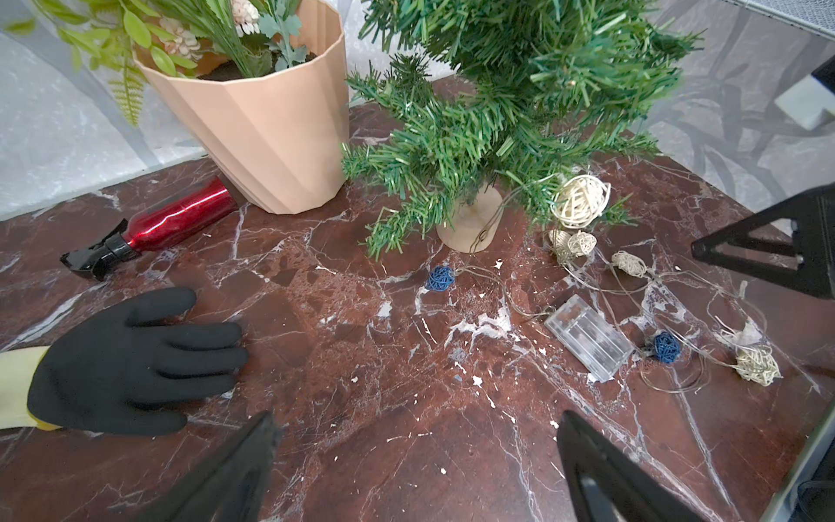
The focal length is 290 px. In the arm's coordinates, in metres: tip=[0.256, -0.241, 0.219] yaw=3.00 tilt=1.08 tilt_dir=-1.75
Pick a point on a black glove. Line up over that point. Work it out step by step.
Black glove: at (120, 366)
Going straight down, the gripper lands at: (401, 460)
Error right in the image ≈ -0.260 m
Error up in the image ≈ 0.066 m
Image right, in the arm's axes = (cos(yaw), sin(yaw)) = (cos(3.00), sin(3.00)) = (-0.990, 0.141)
Image up, in the arm's axes = (-sin(yaw), cos(yaw)) = (-0.141, -0.990)
Move = error right × image right + error up × image up = -0.260 × (-0.990, 0.141) + 0.066 × (-0.141, -0.990) = (0.248, -0.102) m
Goal = tip + move = (0.256, -0.241) + (0.248, -0.102) = (0.504, -0.343) m
Distance to move = √(0.248² + (-0.102)²) = 0.268 m
Lined up to begin with (within 0.02 m)? 0.268 ≥ 0.02, so no
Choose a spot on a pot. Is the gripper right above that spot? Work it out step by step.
Pot: at (268, 124)
Going straight down, the gripper lands at: (401, 460)
Error right in the image ≈ -0.137 m
Error up in the image ≈ 0.247 m
Image right, in the arm's axes = (cos(yaw), sin(yaw)) = (cos(3.00), sin(3.00)) = (-0.990, 0.141)
Image up, in the arm's axes = (-sin(yaw), cos(yaw)) = (-0.141, -0.990)
Move = error right × image right + error up × image up = -0.137 × (-0.990, 0.141) + 0.247 × (-0.141, -0.990) = (0.101, -0.264) m
Goal = tip + move = (0.256, -0.241) + (0.101, -0.264) = (0.357, -0.505) m
Distance to move = √(0.101² + (-0.264)²) = 0.283 m
Lined up (within 0.02 m)? 0.283 ≥ 0.02, so no
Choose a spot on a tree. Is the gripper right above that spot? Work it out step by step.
Tree: at (569, 62)
Going straight down, the gripper lands at: (401, 460)
Error right in the image ≈ 0.074 m
Error up in the image ≈ 0.143 m
Image right, in the arm's axes = (cos(yaw), sin(yaw)) = (cos(3.00), sin(3.00)) = (-0.990, 0.141)
Image up, in the arm's axes = (-sin(yaw), cos(yaw)) = (-0.141, -0.990)
Move = error right × image right + error up × image up = 0.074 × (-0.990, 0.141) + 0.143 × (-0.141, -0.990) = (-0.093, -0.131) m
Goal = tip + move = (0.256, -0.241) + (-0.093, -0.131) = (0.163, -0.372) m
Distance to move = √((-0.093)² + (-0.131)²) = 0.161 m
Lined up (within 0.02 m)? 0.161 ≥ 0.02, so no
